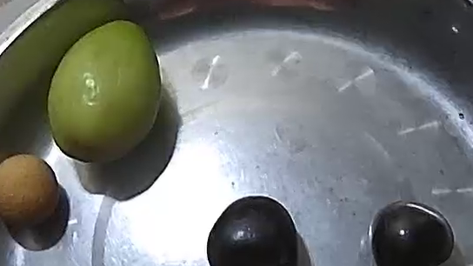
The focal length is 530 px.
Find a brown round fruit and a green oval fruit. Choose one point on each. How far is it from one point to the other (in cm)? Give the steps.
Brown round fruit: pixel (23, 188), depth ≈ 17.3 cm
Green oval fruit: pixel (104, 89), depth ≈ 17.1 cm
Difference in the image plane ≈ 4.3 cm
Depth difference = 17.3 - 17.1 = 0.2 cm
Total distance = sqrt(difference in the image plane^2 + depth difference^2) = sqrt(4.3^2 + 0.2^2) = 4.3 cm
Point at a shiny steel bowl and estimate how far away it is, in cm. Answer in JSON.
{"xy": [336, 78], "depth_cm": 19.7}
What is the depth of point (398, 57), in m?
0.192
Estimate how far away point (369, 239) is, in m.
0.171
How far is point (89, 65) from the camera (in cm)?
17.5
